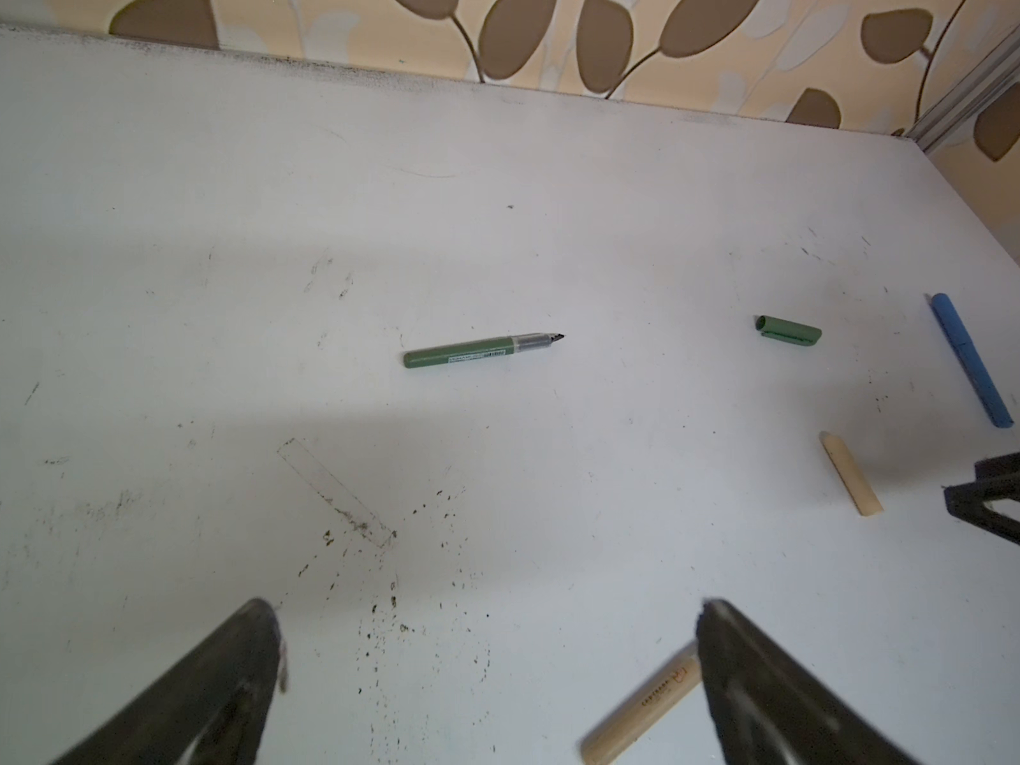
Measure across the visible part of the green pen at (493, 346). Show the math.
Actual size ≈ 12.1 cm
Edges: (403, 360), (562, 337)
Size in pixels = √((562 - 403)² + (360 - 337)²) = 161 px
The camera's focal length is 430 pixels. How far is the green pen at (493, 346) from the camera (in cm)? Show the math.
Depth = focal length × actual size / size in pixels = 430 × 12.1 / 161 = 32.3 cm
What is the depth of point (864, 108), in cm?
60.3
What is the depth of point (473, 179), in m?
0.399
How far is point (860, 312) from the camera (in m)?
0.421
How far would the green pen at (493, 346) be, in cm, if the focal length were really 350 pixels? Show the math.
Depth = focal length × actual size / size in pixels = 350 × 12.1 / 161 = 26.3 cm
